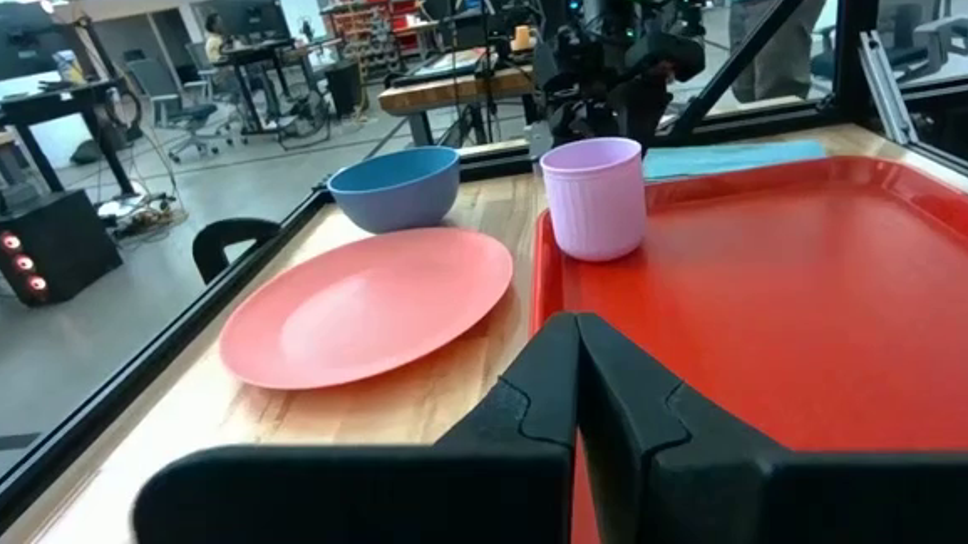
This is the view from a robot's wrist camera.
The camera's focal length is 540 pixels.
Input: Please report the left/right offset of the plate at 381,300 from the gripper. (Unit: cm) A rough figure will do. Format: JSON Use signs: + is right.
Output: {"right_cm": -15}
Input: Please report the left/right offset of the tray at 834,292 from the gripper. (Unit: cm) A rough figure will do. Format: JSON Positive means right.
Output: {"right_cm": 21}
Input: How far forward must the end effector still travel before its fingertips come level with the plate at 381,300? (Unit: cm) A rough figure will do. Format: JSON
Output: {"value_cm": 36}
